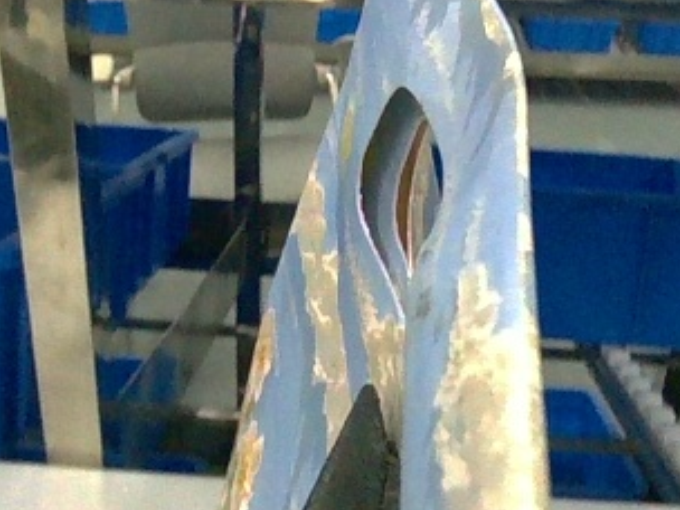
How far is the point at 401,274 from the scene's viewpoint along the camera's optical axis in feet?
0.36

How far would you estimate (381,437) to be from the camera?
8.5cm

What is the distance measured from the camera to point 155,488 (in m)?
0.57

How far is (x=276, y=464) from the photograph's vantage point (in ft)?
0.48

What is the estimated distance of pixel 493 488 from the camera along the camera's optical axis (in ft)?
0.22

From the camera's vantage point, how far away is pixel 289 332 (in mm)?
154

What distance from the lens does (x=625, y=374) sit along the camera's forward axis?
0.91 m

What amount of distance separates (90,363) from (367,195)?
1.505 ft

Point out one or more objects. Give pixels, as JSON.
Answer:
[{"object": "pale blue patterned bag", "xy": [421, 213]}]

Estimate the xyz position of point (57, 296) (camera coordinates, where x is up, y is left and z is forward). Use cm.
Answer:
(-2.4, 16.7, 52.7)

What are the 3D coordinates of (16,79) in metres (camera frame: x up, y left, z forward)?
(0.094, 0.173, 0.470)

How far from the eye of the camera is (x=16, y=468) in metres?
0.57
